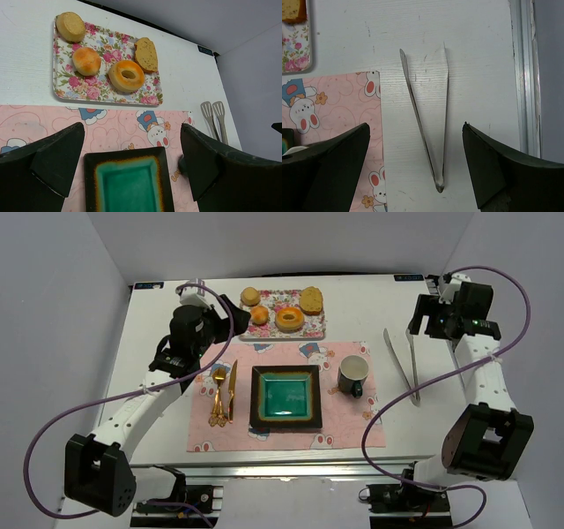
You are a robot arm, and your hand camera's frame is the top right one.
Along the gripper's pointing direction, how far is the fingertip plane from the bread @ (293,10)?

28.0 cm

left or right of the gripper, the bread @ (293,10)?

left

